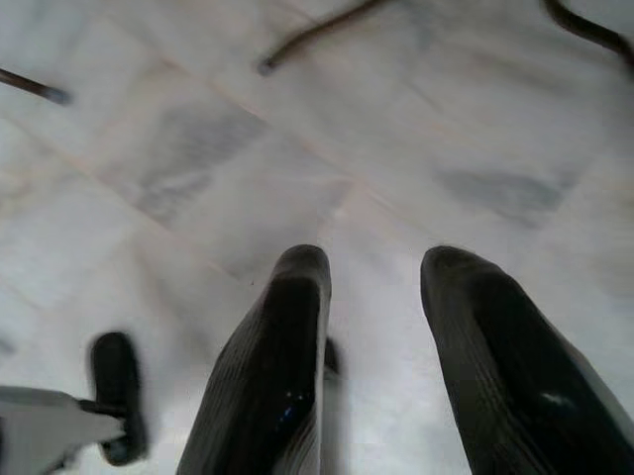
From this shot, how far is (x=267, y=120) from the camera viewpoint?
70.2 cm

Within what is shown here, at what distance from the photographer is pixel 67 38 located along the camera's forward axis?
809 mm

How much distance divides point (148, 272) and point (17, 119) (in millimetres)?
445

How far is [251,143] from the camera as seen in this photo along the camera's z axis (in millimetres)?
686

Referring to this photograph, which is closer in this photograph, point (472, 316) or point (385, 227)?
point (472, 316)

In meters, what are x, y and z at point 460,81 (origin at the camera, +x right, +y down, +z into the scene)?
(0.273, -0.296, 0.770)

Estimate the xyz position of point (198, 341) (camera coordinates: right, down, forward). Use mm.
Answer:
(-187, 168, 615)

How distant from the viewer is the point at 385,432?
57.6 centimetres

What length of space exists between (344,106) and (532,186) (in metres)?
0.36

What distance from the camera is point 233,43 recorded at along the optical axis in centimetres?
77.3

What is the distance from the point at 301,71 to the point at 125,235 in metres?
0.43

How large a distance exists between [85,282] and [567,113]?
92.7 centimetres

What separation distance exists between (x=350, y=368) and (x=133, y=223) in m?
0.43

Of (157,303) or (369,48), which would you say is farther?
(369,48)

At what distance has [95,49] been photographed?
801 millimetres

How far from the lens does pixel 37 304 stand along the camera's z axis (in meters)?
0.65

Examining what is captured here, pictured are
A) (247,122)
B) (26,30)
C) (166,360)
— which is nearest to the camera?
(166,360)

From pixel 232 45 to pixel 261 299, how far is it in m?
0.81

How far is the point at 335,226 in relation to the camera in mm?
643

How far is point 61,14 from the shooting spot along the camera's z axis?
818mm

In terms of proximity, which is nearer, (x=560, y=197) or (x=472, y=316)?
(x=472, y=316)

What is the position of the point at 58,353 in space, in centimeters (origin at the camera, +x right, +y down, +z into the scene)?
(-41.4, 19.1, 62.6)

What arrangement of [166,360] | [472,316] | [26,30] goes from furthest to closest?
[26,30] > [166,360] > [472,316]
